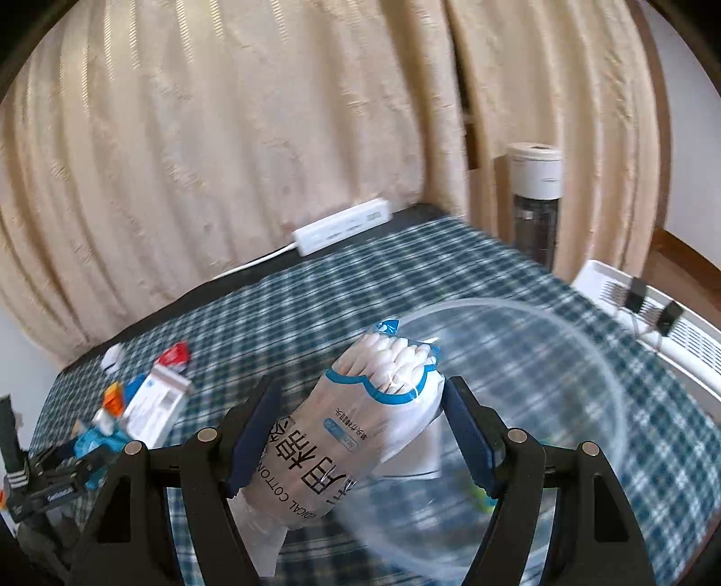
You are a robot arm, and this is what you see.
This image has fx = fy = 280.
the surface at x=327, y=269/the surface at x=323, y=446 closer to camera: the surface at x=323, y=446
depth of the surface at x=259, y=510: 0.076 m
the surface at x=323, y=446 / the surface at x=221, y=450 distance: 0.036 m
